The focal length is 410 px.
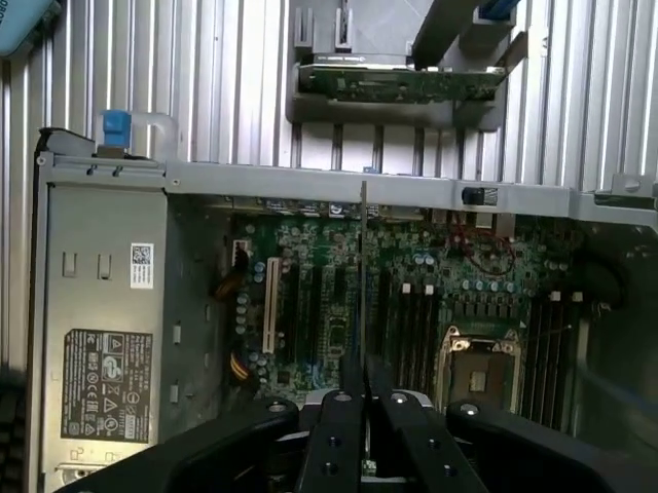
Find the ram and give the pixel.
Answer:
(363,267)

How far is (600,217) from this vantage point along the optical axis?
240mm

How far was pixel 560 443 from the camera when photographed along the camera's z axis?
85mm

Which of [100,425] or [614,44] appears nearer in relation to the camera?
[100,425]

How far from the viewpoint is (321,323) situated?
1.236 ft

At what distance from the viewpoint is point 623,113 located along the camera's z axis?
0.392m

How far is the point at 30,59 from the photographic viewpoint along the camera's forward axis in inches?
15.05

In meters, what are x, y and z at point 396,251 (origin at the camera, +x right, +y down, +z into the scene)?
(0.063, 0.000, 0.375)

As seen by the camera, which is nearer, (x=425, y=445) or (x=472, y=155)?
(x=425, y=445)

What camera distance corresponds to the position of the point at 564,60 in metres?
0.389

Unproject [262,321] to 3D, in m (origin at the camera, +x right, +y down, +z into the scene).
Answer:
(-0.061, 0.066, 0.376)

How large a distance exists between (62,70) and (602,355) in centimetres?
56.2

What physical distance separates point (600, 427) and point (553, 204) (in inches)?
9.71

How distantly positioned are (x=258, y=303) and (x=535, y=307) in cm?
25.8

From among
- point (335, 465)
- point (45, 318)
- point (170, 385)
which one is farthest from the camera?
point (170, 385)

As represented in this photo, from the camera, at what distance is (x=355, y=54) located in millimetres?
373

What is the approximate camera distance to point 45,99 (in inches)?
15.09

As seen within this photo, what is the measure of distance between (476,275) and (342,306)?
0.417 feet
